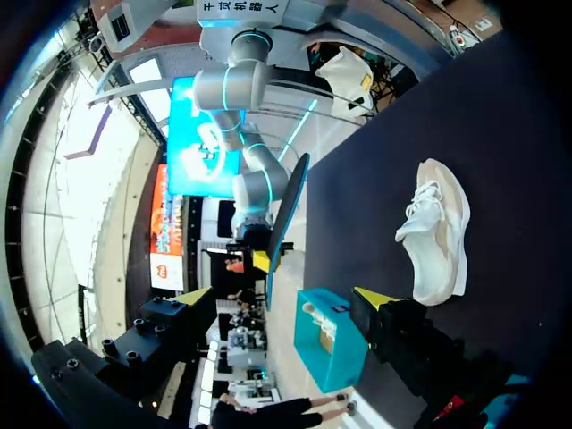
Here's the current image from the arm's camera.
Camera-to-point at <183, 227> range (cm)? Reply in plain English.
Estimated at 584.0 cm.
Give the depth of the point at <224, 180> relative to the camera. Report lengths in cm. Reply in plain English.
153.0 cm.
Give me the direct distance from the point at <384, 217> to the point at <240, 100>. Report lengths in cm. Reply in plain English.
49.6 cm or so.
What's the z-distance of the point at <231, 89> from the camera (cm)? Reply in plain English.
That's 35.3 cm.
